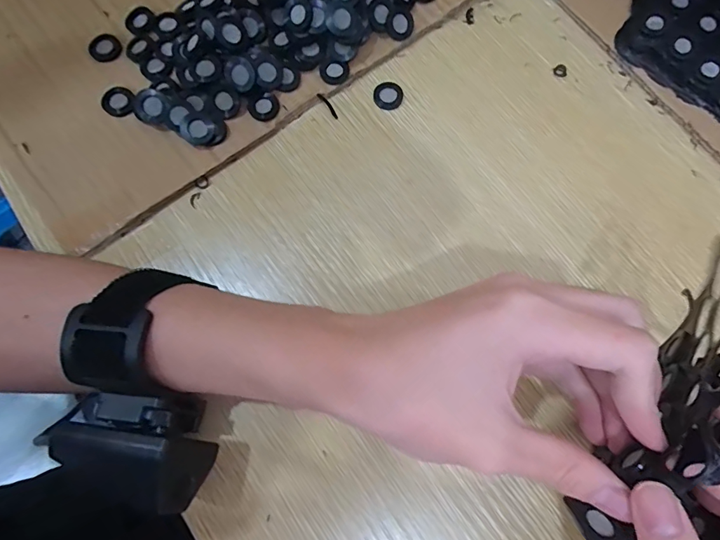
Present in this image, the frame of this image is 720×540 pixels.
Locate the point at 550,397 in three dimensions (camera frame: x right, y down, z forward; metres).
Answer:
(0.103, 0.068, 0.224)

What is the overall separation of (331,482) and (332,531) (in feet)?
0.073

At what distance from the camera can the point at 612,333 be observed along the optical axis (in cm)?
13.8

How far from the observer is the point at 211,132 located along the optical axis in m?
0.262

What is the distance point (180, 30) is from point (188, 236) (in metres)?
0.135

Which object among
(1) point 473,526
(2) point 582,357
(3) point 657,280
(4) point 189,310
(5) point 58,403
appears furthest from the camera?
(5) point 58,403

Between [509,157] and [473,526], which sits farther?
[509,157]

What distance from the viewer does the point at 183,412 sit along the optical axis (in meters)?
0.205

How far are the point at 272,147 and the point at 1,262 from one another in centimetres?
14.3

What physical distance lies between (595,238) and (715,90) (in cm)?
12.4

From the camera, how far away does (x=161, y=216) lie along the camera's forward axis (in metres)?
0.259

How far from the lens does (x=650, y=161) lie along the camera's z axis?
255 millimetres

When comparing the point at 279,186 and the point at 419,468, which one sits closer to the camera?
the point at 419,468

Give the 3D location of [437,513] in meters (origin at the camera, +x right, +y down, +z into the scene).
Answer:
(0.039, 0.121, 0.213)

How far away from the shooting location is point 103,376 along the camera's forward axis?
187mm

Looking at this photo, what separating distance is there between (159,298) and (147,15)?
0.208 m

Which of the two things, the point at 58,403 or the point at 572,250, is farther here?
the point at 58,403

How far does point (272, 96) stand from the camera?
0.267 metres

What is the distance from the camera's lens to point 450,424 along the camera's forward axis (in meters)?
0.151

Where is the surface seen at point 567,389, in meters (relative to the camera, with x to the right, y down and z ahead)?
(0.091, 0.052, 0.183)

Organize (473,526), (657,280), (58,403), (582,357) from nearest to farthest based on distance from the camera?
1. (582,357)
2. (473,526)
3. (657,280)
4. (58,403)

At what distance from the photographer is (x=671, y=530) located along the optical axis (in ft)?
0.453
